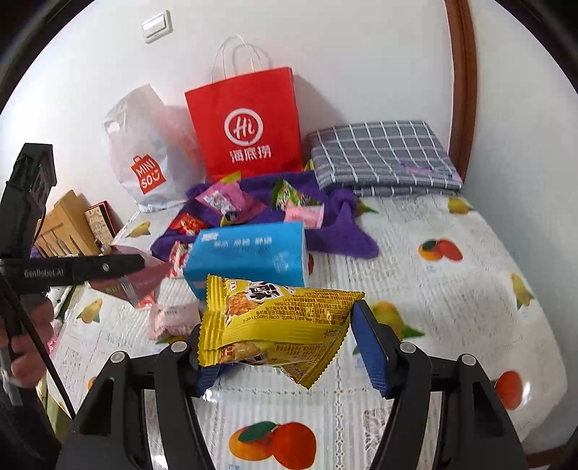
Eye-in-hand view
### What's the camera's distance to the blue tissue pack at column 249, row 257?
about 0.256m

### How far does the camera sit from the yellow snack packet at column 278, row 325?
about 0.092m

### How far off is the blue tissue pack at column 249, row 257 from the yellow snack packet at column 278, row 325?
about 0.171m

